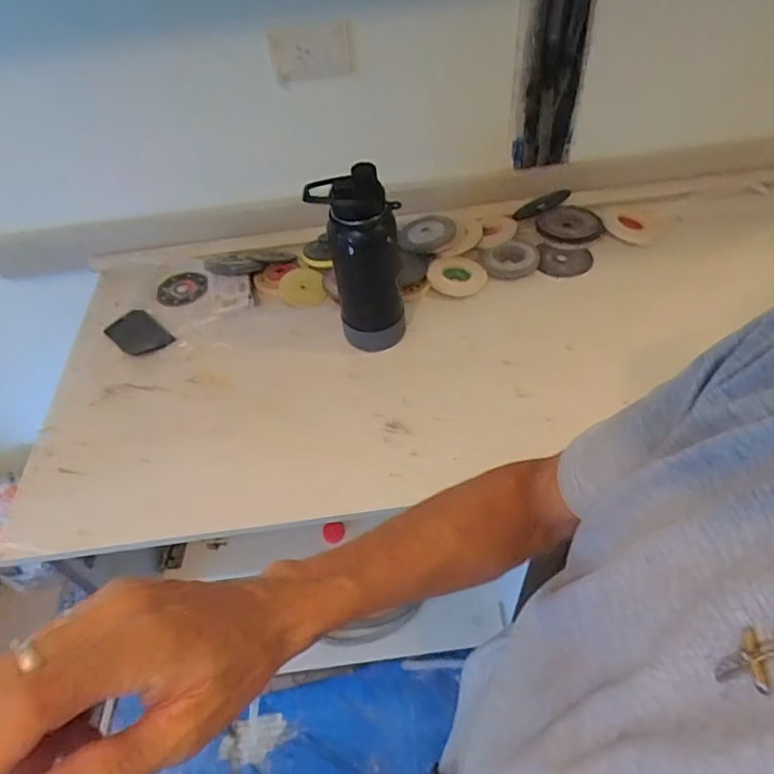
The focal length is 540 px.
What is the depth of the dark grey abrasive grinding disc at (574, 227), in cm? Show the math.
Edge pixels: (535, 224), (603, 224)
Actual span ≈ 12.5 cm
Span in pixels = 603 - 535 = 68 px
Depth = focal length · actual span / span in pixels = 540 · 12.5 / 68 = 99.3 cm
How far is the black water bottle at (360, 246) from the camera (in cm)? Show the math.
Edge pixels: (340, 176), (392, 347)
Actual span ≈ 24.6 cm
Span in pixels = √((392 - 340)² + (347 - 176)²) = 179 px
Depth = focal length · actual span / span in pixels = 540 · 24.6 / 179 = 74.2 cm
